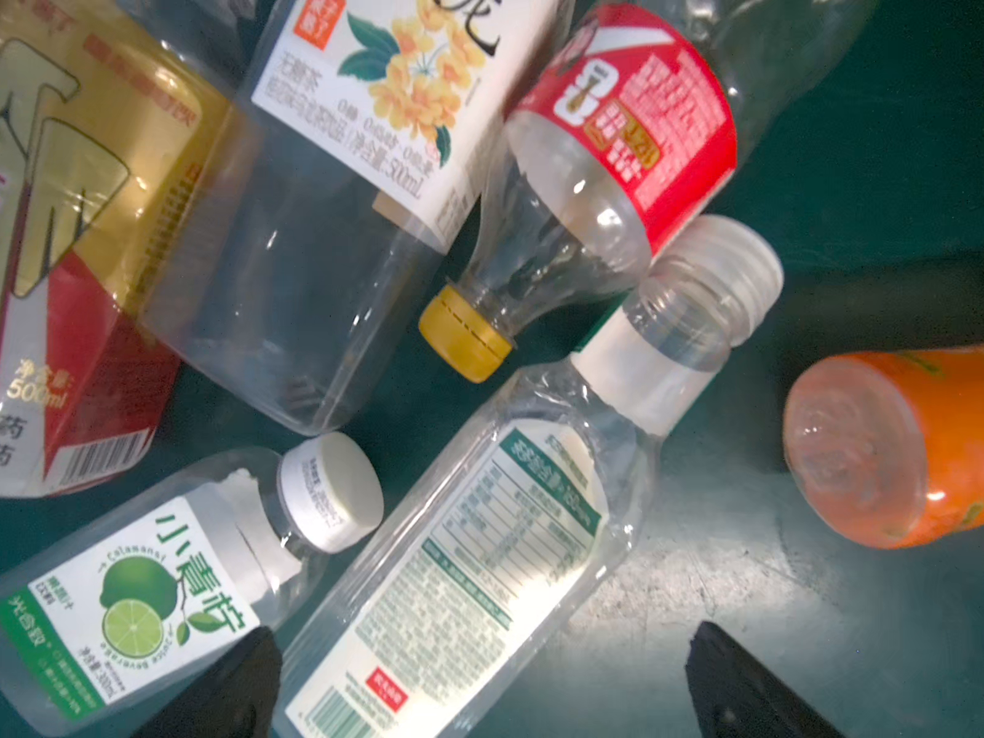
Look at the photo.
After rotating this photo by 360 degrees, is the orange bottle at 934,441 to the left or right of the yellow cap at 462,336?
right
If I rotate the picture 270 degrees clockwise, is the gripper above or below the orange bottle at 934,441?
below
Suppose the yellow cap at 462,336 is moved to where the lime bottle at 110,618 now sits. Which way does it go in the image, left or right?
left
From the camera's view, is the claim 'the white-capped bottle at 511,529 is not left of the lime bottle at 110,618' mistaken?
no
